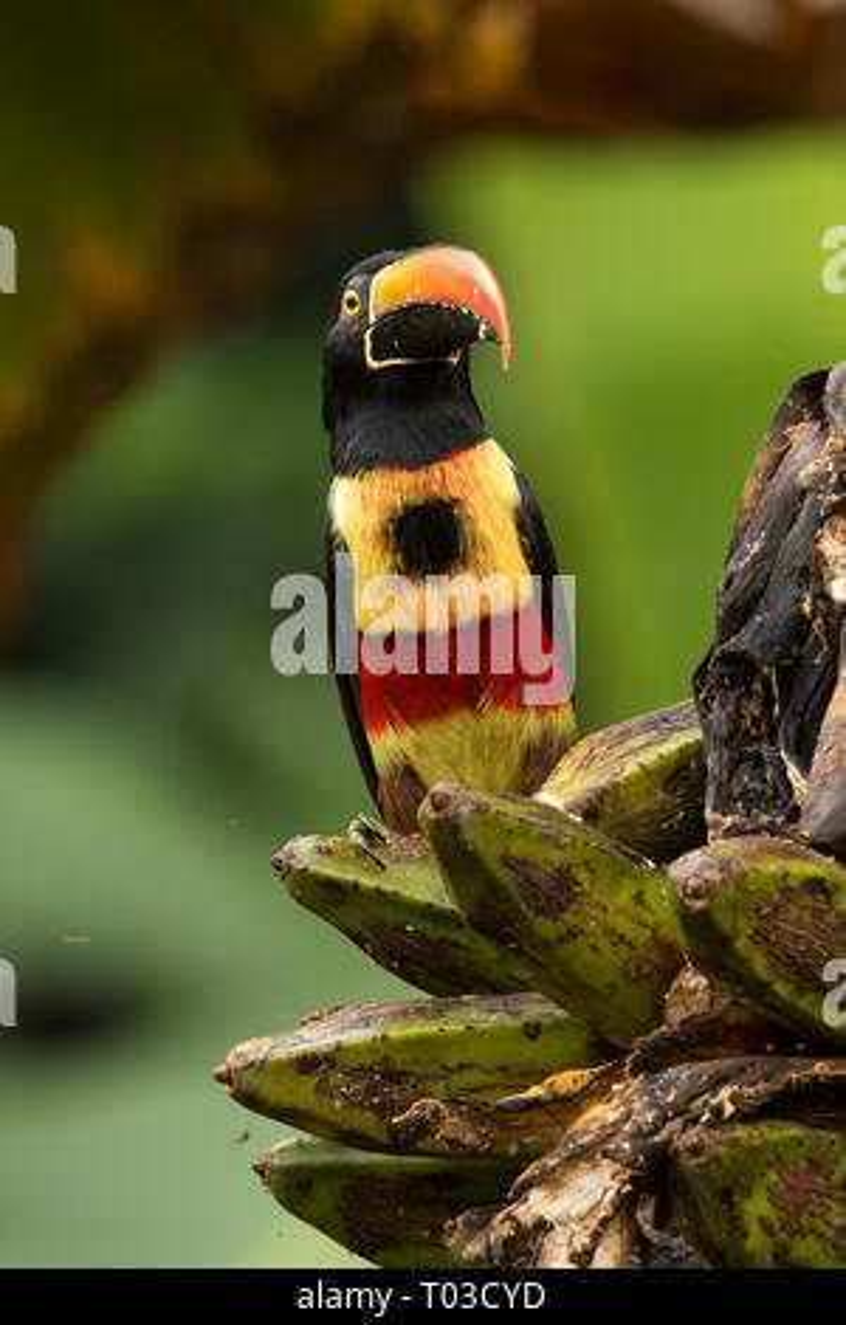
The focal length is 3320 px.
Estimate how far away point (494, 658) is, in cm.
119.1
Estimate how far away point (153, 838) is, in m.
1.54
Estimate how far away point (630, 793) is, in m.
0.83
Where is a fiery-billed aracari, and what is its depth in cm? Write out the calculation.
Location: (438, 534)
Edge pixels: (399, 252), (466, 782)
Size in pixels = √((466 - 399)² + (782 - 252)²) = 534 px
Real size ≈ 19.0 cm
Distance = focal length × real size / size in pixels = 3320 × 19.0 / 534 = 118.1 cm
